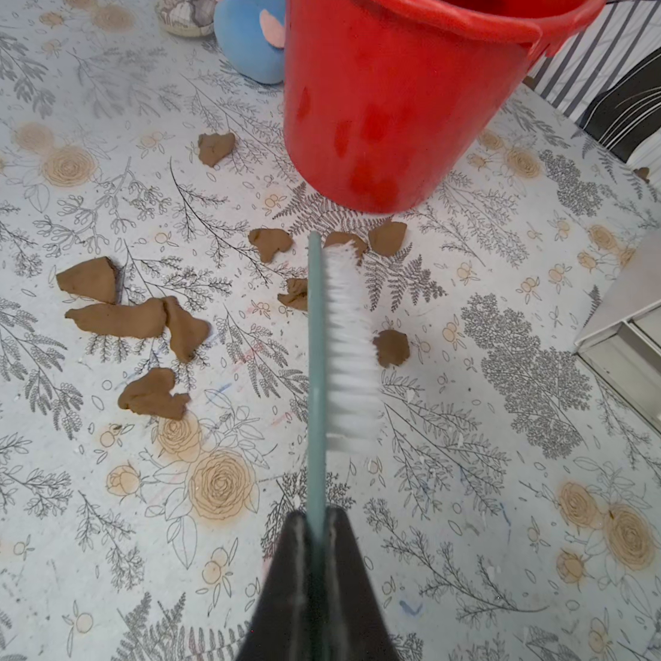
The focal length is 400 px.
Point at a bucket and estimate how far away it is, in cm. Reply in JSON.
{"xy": [406, 68], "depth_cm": 22.4}
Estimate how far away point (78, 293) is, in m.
0.28
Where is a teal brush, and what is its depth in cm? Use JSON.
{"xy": [342, 355], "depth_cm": 11.6}
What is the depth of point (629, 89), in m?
0.46
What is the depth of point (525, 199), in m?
0.41
